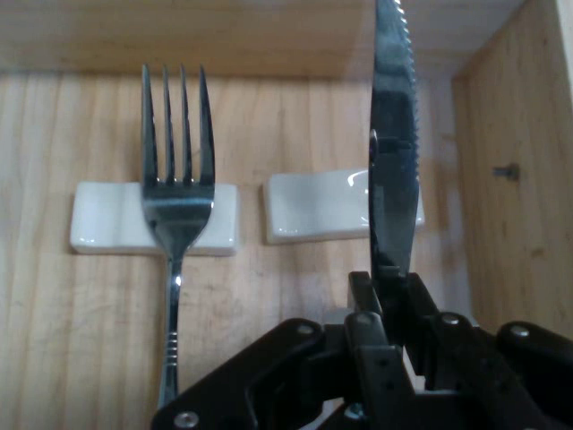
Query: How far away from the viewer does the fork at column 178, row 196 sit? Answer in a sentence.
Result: The camera is 24.9 centimeters from the fork at column 178, row 196.
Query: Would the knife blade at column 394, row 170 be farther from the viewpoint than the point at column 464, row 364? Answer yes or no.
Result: yes
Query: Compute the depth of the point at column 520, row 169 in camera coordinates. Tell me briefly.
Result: Looks like 23.3 centimeters.
